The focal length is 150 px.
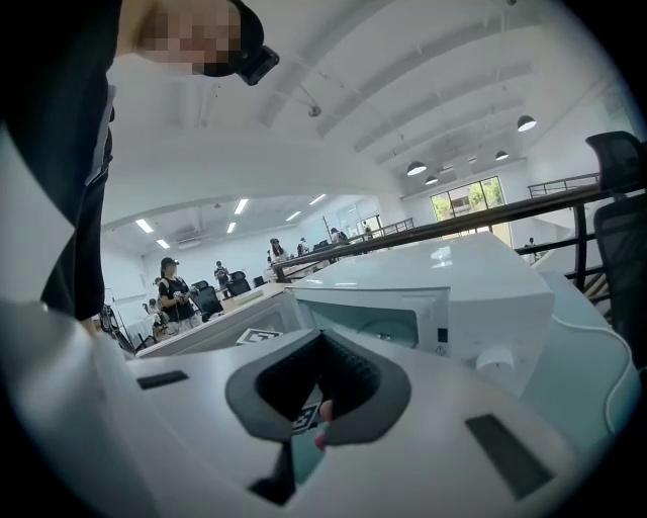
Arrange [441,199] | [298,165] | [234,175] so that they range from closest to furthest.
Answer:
[234,175] → [298,165] → [441,199]

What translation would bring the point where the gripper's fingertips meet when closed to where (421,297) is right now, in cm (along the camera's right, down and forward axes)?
(12.1, -0.3, 5.0)

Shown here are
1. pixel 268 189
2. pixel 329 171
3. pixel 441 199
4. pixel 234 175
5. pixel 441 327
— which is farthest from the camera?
pixel 441 199

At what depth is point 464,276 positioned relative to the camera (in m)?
0.13

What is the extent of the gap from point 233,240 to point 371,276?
19.594ft

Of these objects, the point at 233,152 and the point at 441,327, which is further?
the point at 233,152

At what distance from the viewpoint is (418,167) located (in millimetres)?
3051

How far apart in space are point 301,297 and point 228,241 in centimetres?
584.3

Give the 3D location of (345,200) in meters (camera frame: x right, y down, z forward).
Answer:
(0.791, -1.922, 5.229)

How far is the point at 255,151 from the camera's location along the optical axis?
7.604 ft

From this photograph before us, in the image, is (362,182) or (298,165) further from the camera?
(362,182)

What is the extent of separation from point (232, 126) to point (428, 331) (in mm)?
3455

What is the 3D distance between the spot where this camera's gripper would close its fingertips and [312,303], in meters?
0.31

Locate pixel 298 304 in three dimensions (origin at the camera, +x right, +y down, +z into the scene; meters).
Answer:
(-0.062, 0.125, 0.375)

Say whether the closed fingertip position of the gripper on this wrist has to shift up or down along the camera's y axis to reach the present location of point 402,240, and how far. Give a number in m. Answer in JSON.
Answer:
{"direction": "up", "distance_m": 0.137}

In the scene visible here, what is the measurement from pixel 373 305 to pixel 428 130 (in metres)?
5.63

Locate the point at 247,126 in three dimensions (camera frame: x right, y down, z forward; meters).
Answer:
(-1.407, -2.375, 2.168)

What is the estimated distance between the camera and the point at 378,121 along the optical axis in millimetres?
2994

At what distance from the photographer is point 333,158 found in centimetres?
359.7

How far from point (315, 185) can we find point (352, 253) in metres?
2.52

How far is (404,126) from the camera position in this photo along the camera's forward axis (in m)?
3.10

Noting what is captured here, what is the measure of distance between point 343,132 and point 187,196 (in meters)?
3.70

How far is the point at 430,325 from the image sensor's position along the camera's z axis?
15.5 centimetres

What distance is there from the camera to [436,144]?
3.75 metres

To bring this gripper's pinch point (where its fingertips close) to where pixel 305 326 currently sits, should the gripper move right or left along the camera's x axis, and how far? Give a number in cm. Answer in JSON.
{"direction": "left", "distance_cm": 3.8}

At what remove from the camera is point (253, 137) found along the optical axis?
2.30 metres

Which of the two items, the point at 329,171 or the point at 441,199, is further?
the point at 441,199
